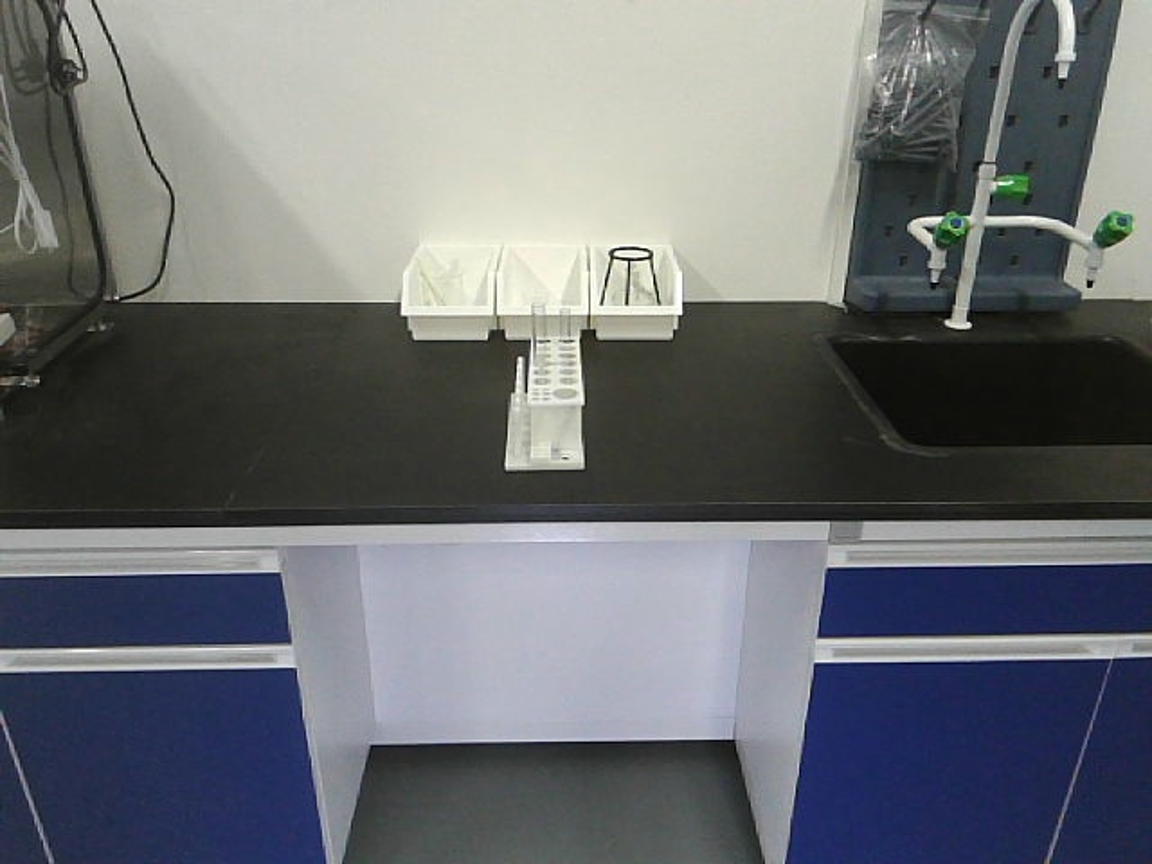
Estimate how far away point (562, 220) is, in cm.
162.3
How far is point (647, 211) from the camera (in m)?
1.619
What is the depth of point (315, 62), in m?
1.527
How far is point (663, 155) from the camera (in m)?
1.582
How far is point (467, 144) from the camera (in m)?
1.574
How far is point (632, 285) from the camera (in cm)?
156.1
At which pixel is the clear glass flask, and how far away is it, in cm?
(630, 281), 157.0 cm
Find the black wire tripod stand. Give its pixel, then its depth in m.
(629, 260), 1.633 m
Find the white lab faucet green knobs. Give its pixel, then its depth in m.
(1111, 229), 1.289 m
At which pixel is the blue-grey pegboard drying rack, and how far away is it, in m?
(1048, 121), 1.542 m
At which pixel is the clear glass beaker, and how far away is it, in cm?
(440, 281), 162.3 cm
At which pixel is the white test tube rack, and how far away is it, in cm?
(546, 413), 109.7 cm
